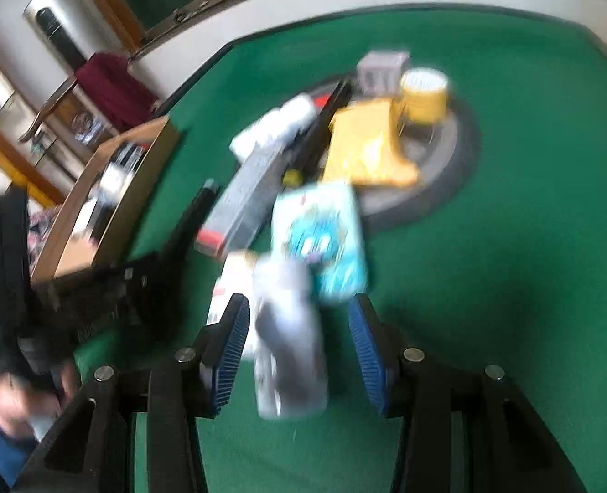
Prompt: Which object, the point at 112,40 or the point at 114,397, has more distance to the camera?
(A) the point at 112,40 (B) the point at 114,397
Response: (A)

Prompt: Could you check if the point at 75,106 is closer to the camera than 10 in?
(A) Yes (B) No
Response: (B)

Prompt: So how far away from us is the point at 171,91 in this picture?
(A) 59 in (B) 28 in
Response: (A)

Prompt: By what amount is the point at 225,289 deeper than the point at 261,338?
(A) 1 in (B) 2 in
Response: (A)

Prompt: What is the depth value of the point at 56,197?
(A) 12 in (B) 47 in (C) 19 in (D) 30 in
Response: (B)

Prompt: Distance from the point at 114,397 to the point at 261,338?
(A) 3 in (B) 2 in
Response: (A)

